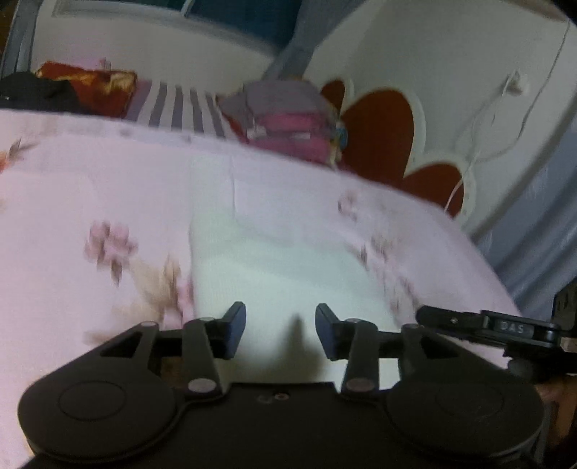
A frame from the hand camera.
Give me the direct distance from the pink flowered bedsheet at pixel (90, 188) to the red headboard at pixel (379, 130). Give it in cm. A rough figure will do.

Approximately 146cm.

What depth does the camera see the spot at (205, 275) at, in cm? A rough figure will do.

Approximately 24cm.

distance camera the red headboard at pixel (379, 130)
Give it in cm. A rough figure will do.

Approximately 134cm.

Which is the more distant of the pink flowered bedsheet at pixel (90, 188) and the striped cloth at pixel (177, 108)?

The striped cloth.

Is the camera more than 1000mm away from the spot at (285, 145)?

Yes.

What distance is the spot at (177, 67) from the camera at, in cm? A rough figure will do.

Approximately 137cm.

